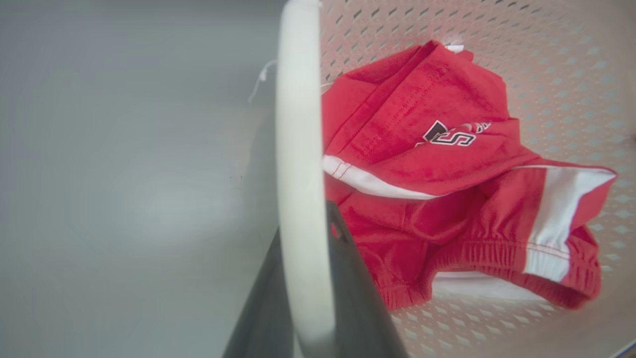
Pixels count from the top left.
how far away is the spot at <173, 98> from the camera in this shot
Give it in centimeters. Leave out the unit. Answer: 21.8
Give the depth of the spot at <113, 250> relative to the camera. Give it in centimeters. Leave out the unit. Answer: 20.4
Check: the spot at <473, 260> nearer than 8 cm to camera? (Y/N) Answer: N.
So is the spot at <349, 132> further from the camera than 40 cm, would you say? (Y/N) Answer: N.
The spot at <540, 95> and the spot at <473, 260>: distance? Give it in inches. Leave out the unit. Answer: 7.4
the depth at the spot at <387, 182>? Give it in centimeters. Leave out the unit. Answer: 16.3
